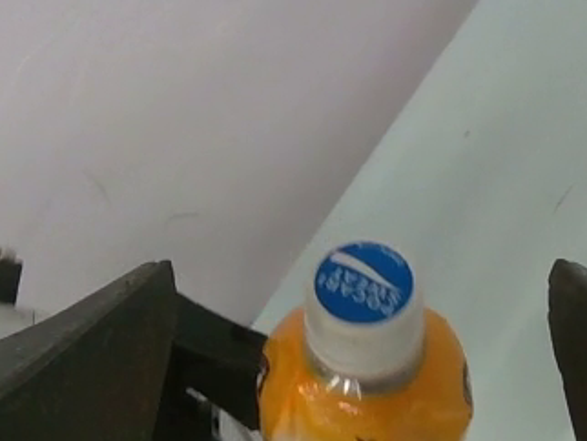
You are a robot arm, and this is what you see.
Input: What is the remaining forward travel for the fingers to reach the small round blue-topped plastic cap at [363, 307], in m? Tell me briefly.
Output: Estimated 0.009 m.
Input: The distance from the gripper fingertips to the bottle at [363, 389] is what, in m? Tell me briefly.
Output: The fingertips are 0.054 m from the bottle at [363, 389].
